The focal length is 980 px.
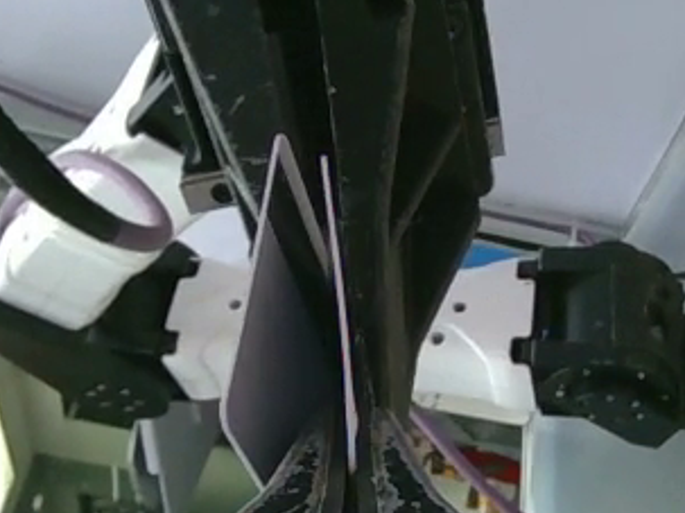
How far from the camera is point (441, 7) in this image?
0.18 meters

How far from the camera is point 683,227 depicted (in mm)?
729

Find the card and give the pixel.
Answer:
[279, 331]

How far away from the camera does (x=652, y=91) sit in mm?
762

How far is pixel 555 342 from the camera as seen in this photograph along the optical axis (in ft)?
1.54

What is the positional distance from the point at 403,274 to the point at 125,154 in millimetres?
225

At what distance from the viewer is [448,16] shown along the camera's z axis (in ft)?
0.61

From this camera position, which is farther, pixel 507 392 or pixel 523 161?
pixel 523 161

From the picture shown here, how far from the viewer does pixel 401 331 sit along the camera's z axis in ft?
0.58

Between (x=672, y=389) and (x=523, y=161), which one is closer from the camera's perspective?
(x=672, y=389)

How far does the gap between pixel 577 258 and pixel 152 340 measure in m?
0.23

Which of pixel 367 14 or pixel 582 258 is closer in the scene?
pixel 367 14

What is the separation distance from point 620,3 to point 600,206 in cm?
21.3

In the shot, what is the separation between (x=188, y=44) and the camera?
183 millimetres

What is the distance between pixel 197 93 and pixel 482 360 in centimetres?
32.0

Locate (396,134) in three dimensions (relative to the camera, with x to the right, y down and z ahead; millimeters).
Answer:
(10, -22, 174)

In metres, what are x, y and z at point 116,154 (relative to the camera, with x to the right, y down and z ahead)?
(-0.087, -0.039, 0.383)

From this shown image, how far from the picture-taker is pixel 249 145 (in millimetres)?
179
